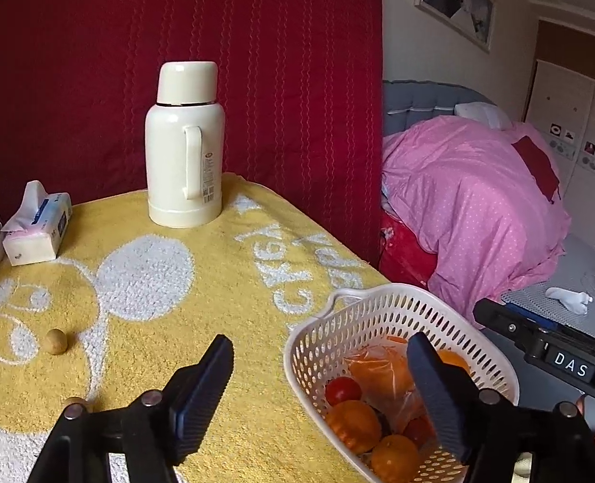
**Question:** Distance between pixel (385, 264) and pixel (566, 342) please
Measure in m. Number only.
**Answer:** 1.262

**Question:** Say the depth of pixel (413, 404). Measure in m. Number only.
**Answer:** 0.195

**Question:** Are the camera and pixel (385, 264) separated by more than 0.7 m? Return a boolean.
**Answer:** true

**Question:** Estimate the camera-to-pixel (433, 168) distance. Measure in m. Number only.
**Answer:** 1.159

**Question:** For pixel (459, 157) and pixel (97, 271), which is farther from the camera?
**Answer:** pixel (459, 157)

